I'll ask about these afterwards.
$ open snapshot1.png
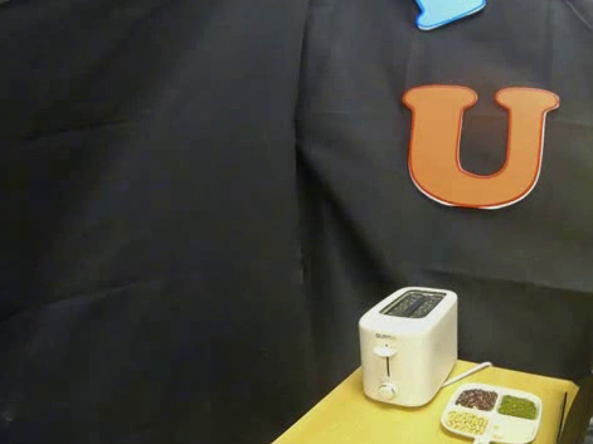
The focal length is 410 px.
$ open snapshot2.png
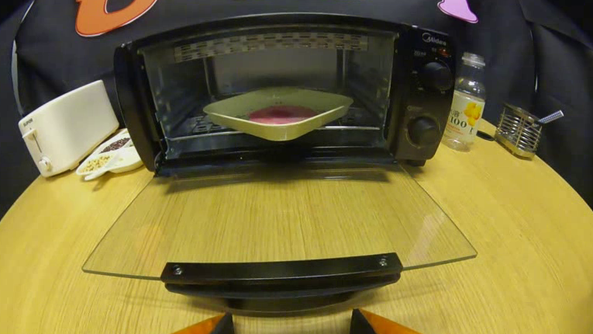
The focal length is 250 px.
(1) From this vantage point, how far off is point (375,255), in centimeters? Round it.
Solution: 12
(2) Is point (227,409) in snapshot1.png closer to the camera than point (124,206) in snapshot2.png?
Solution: No
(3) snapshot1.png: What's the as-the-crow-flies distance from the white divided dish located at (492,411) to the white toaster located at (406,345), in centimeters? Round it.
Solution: 17
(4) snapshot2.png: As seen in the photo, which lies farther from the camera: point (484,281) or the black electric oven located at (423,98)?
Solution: black electric oven located at (423,98)
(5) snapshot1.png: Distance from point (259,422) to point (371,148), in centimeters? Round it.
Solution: 72
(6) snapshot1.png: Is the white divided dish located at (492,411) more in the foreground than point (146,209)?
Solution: Yes
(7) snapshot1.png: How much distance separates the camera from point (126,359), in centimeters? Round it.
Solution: 65
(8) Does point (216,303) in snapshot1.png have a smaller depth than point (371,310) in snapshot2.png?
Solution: No
